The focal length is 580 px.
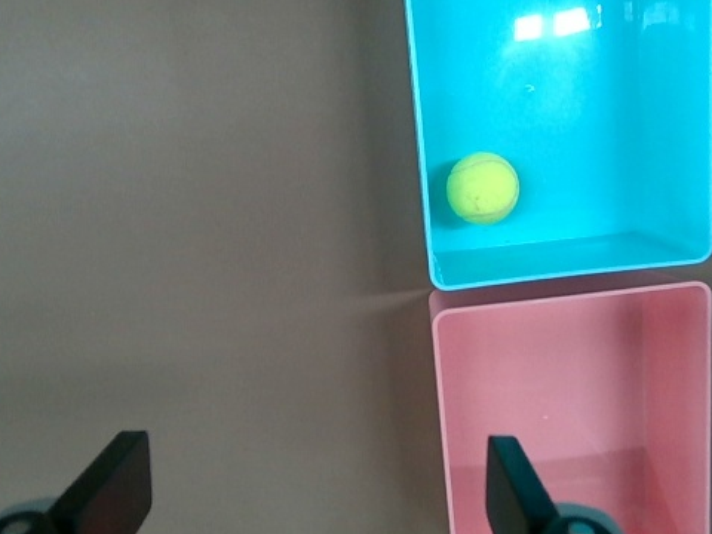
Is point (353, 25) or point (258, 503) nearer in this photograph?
point (353, 25)

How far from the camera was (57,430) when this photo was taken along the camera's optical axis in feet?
1.995

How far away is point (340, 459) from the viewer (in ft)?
2.025

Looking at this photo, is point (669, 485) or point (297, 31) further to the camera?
point (669, 485)

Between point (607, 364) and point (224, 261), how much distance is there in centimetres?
40.5

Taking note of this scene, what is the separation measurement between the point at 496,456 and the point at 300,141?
0.445 meters

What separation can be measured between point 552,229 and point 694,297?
0.453 ft

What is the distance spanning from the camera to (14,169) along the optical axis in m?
0.548

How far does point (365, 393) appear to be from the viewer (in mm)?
601

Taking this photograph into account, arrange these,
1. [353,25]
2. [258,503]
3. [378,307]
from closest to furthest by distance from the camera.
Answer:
[353,25], [378,307], [258,503]

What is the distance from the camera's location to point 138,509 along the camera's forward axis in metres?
0.147

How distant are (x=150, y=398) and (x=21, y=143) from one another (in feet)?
0.924

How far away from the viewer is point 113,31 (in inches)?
20.47

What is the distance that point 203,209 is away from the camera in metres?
0.558

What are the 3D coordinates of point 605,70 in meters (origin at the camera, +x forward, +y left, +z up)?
(0.529, -0.236, 0.186)

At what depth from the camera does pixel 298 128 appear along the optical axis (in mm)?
541

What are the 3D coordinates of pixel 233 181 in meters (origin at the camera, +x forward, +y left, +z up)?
(0.552, 0.118, 0.083)

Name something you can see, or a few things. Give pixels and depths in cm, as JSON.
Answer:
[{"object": "pink bin", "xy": [551, 387], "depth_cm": 60.1}, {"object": "blue bin", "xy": [565, 255], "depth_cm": 50.7}, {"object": "tennis ball", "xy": [481, 187], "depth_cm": 50.6}]
